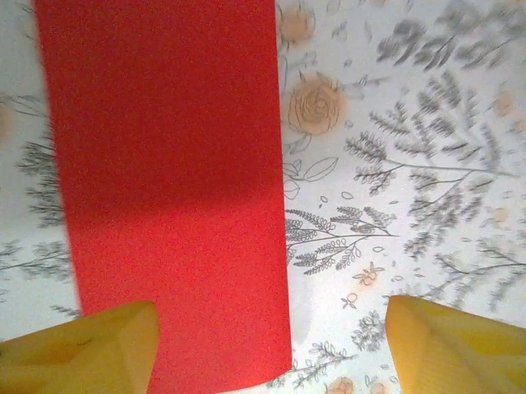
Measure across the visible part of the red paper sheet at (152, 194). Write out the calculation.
Real size ~ 9.7 cm
Edge pixels: (63, 199), (282, 188)
Apparent size = sqrt((282 - 63)**2 + (199 - 188)**2) = 219 px
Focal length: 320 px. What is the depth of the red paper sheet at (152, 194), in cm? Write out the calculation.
Depth = focal length * real size / apparent size = 320 * 9.7 / 219 = 14.2 cm
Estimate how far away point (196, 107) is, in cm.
14.4
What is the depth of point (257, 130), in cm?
15.2
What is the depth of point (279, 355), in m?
0.170
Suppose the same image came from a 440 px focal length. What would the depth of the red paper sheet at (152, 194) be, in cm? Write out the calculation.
Depth = focal length * real size / apparent size = 440 * 9.7 / 219 = 19.5 cm
